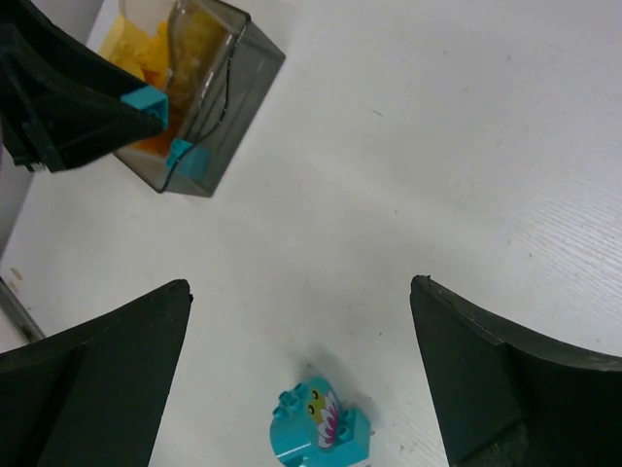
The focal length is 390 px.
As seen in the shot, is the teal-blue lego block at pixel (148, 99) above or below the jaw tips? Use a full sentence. The teal-blue lego block at pixel (148, 99) appears above the jaw tips in the shot.
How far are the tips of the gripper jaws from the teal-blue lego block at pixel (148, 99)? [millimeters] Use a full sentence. The distance separating the teal-blue lego block at pixel (148, 99) from the fingertips is 234 mm.
